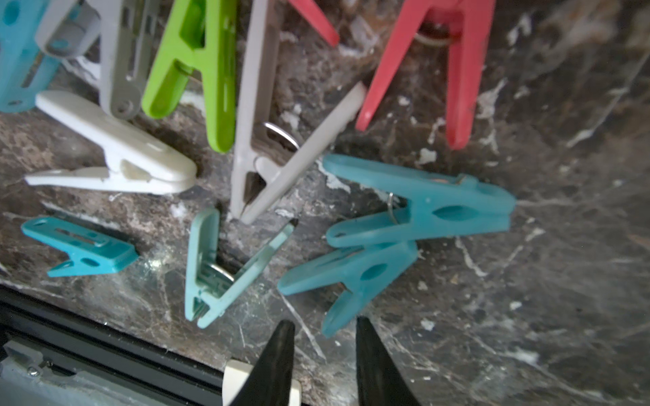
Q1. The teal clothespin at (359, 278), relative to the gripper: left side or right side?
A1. right

